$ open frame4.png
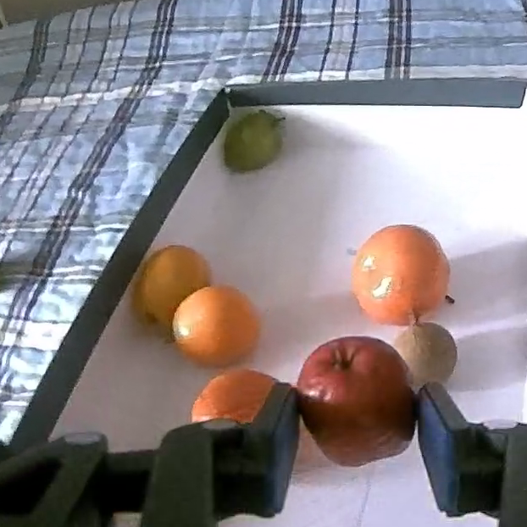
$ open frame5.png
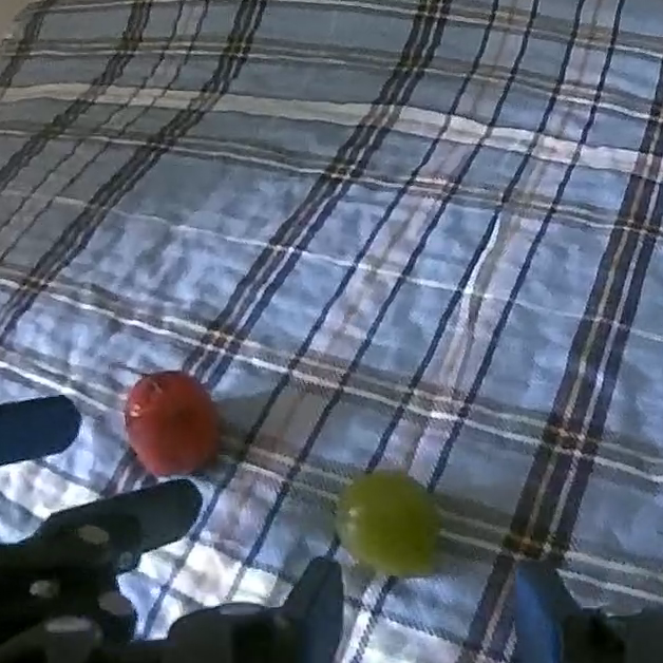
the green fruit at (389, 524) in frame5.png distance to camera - 198 millimeters.
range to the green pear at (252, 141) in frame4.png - 338 millimeters.
